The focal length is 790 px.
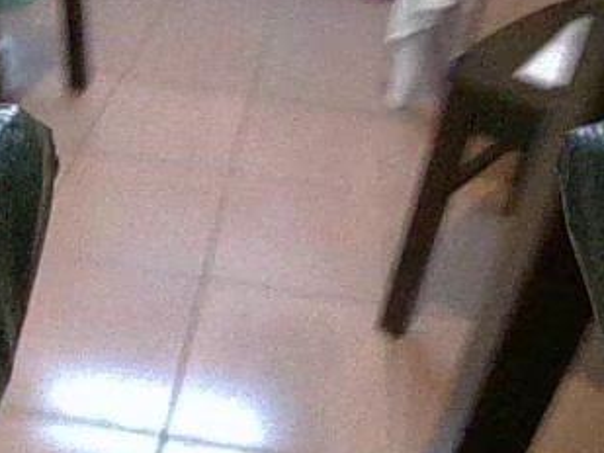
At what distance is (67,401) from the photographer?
1.03 metres

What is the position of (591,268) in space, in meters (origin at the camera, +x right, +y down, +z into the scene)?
(0.035, 0.005, 0.099)

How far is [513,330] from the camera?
2.002 ft

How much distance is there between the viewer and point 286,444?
1020 mm

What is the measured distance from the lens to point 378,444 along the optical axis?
1035 mm

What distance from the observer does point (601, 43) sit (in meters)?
0.49

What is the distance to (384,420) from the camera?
41.72 inches

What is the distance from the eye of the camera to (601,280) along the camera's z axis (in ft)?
0.32

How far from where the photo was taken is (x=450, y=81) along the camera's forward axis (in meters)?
0.91

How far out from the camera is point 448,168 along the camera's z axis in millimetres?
981
